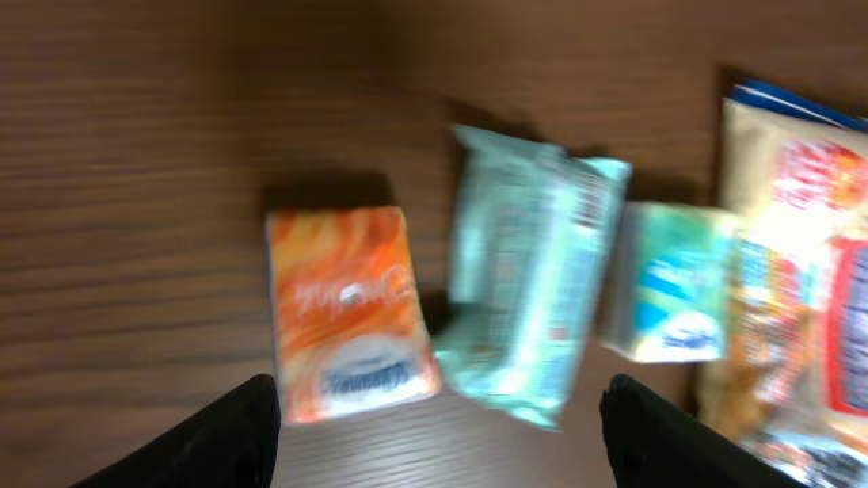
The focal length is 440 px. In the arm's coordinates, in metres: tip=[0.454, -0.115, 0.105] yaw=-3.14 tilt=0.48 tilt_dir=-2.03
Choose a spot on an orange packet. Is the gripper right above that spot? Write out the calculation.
Orange packet: pixel (357, 366)
Going straight down, the gripper lands at: (393, 332)
Offset right in the picture ~ -0.013 m
Offset up in the picture ~ -0.011 m
Picture right, in the arm's axes = (cos(yaw), sin(yaw)) = (cos(-3.14), sin(-3.14)) = (-1.000, -0.002)
Picture up, in the arm's axes = (-sin(yaw), cos(yaw)) = (0.002, -1.000)
Move = offset right * picture right + offset up * picture up = -0.013 * (-1.000, -0.002) + (-0.011) * (0.002, -1.000) = (0.013, 0.011) m
Target = tip + move = (0.454, -0.115) + (0.013, 0.011) = (0.467, -0.104) m
Distance to move = sqrt(0.013**2 + 0.011**2) = 0.017 m
Lined up (within 0.02 m)? 0.017 < 0.02, so yes
